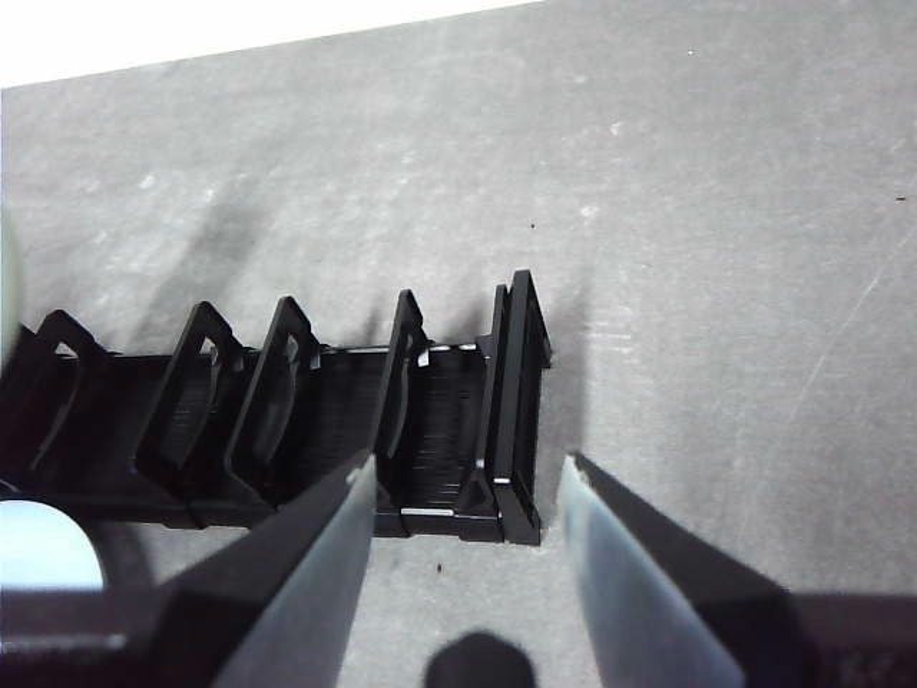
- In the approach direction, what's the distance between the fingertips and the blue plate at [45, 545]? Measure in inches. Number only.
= 8.4
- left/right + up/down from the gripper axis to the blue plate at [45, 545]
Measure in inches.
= left 10.0, then down 7.1
